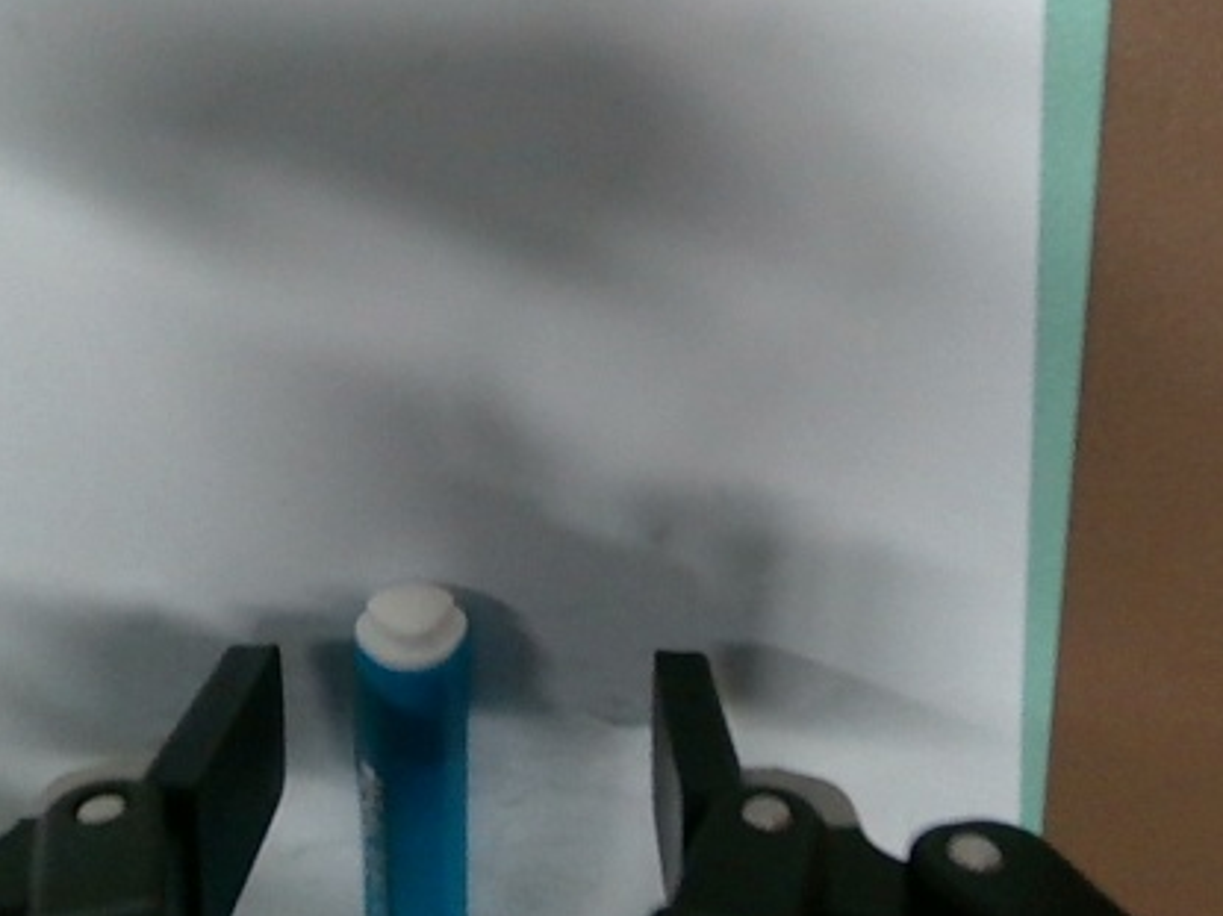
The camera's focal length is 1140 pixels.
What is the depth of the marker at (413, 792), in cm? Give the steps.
True size ≈ 1.6 cm
Endpoints: (358, 792), (467, 792)
Apparent size = 467 − 358 = 109 px
Distance from the camera = focal length × true size / apparent size = 1140 × 1.6 / 109 = 16.7 cm
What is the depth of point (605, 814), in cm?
17.7
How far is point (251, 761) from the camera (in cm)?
14.3
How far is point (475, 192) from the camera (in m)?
0.146
